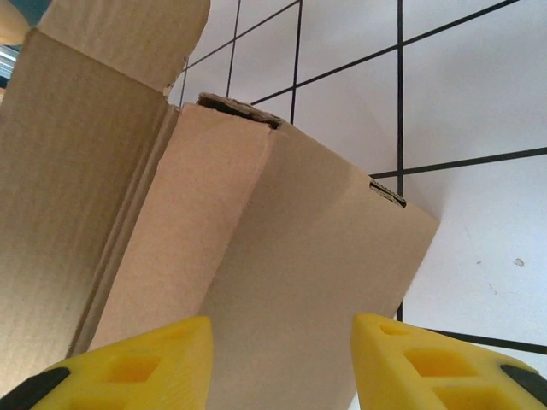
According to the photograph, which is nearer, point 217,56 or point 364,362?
point 364,362

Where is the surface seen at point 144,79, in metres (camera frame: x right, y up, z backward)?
(-0.045, 0.045, -0.117)

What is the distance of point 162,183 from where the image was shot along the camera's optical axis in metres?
0.117

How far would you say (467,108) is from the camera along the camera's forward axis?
8.16 inches

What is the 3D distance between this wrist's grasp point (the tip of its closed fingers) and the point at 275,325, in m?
0.028

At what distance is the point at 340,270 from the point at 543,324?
0.362 feet

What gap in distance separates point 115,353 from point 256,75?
335 mm

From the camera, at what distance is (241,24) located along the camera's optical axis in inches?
15.75

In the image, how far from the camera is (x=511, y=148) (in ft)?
0.614

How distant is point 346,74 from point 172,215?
0.728 ft

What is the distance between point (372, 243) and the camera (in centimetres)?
14.9

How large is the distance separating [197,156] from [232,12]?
0.388m

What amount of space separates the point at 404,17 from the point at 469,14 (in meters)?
0.047

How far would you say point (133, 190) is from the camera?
0.123 m

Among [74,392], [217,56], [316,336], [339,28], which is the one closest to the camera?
[74,392]

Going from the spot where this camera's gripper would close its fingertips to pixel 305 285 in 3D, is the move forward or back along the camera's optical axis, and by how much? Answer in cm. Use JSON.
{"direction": "forward", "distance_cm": 3.1}

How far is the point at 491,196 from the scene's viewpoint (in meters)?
0.189

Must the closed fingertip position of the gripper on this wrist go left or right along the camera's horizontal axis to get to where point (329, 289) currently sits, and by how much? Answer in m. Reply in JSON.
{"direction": "right", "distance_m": 0.021}

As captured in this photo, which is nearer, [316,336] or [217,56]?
[316,336]

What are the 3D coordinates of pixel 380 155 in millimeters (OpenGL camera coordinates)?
(77, 38, -240)

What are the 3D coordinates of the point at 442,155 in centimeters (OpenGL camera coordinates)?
(10.7, 3.4, -21.2)

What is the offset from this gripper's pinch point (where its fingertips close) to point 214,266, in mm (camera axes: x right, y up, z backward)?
(-18, 18, -2)

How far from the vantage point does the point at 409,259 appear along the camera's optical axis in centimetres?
18.9

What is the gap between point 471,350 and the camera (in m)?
0.068

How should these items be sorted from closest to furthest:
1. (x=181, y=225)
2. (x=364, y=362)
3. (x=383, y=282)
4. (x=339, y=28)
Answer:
(x=364, y=362) < (x=181, y=225) < (x=383, y=282) < (x=339, y=28)

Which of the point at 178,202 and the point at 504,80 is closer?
the point at 178,202

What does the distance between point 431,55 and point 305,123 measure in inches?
4.26
